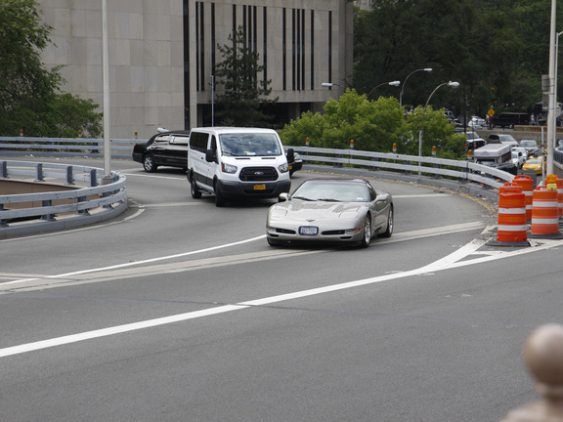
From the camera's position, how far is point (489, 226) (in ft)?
64.0

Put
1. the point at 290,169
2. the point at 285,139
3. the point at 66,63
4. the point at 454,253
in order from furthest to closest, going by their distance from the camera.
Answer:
the point at 66,63 → the point at 285,139 → the point at 290,169 → the point at 454,253

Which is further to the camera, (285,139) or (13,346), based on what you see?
(285,139)

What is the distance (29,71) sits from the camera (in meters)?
51.9

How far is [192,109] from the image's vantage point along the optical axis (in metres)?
78.3

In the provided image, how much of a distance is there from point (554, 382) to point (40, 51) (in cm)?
6842

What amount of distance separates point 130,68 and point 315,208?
55.8 meters

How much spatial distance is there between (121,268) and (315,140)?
37.2 meters

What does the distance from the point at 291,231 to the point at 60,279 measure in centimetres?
484

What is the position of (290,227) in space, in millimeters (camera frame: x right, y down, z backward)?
(170, 296, -15589)

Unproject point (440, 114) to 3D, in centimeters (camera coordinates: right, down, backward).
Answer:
(1038, -629, -5569)

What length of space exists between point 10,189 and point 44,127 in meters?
24.1

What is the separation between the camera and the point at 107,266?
44.8ft

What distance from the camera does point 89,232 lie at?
19.3 metres

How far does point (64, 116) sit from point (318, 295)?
5311cm

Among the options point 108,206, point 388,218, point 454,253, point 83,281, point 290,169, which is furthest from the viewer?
point 290,169

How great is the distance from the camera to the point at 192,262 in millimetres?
14156

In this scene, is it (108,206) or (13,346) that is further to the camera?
(108,206)

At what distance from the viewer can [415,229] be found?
63.6ft

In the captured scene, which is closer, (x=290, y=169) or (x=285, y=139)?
(x=290, y=169)

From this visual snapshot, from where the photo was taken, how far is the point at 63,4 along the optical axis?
65.7 m

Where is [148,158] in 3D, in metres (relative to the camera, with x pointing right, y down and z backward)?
(-5.79, -2.27, -36.84)

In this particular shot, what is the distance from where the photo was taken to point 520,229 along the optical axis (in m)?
15.9
